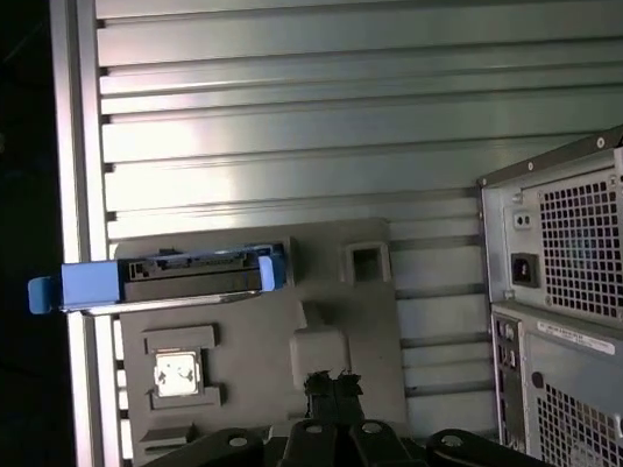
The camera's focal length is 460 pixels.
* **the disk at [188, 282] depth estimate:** 21.6 centimeters
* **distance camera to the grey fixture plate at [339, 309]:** 36.7 centimeters
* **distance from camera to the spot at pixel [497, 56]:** 38.4 centimeters
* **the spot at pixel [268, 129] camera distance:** 37.5 centimeters
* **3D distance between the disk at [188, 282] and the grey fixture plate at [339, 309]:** 17.5 centimeters
